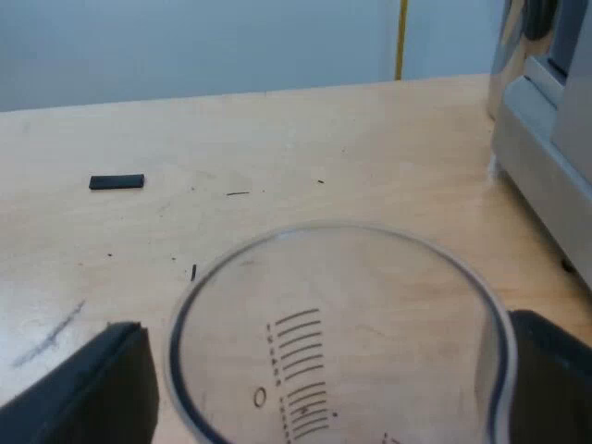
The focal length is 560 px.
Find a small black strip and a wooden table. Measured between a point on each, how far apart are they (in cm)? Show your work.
Small black strip: pixel (116, 181), depth ≈ 33.8 cm
Wooden table: pixel (277, 149), depth ≈ 36.2 cm
Gap across the image ≈ 9.9 cm
Depth gap = 36.2 − 33.8 = 2.4 cm
Total distance = √(gap across the image² + depth gap²) = √(9.9² + 2.4²) = 10.2 cm
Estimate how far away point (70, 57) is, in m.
0.831
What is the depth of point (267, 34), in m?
0.830
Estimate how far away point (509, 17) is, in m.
0.328
